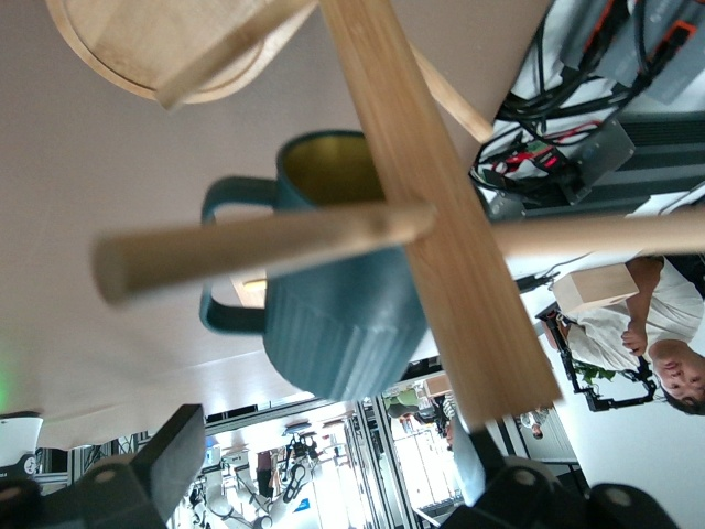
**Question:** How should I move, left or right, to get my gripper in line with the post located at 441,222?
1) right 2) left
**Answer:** 1) right

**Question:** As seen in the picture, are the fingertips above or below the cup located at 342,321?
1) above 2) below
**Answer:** 2) below

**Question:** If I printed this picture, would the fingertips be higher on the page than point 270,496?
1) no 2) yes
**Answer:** 2) yes

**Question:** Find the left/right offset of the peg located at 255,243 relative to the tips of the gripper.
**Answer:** left by 1.4cm

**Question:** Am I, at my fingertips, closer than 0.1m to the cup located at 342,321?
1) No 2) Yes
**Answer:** 2) Yes

